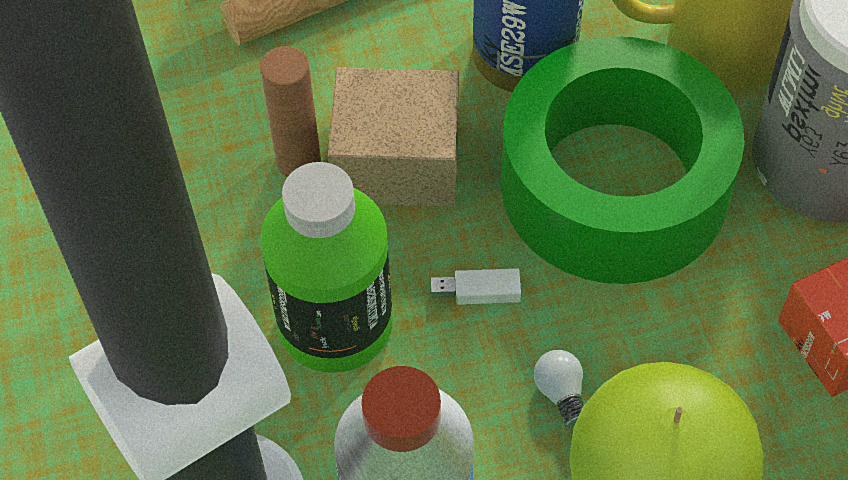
Judge whether the bottle at x=328, y=270 lies more than 40 cm away from the camera. Reply YES or NO. -> YES
Camera distance of the cylinder at x=290, y=108? (Unit: centimeters) -> Close to 73.9 cm.
Estimate the distance that separates the bottle at x=328, y=270 and the cylinder at x=290, y=108. (Unit: centimeters) -> Looks like 11.1 cm.
depth from camera for the bulb at x=561, y=383
(Unit: centimeters) -> I'd say 70.7 cm.
Depth-wise, the spot at pixel x=61, y=43 or the spot at pixel x=2, y=421: which comes first? -> The spot at pixel x=61, y=43 is nearer the lens.
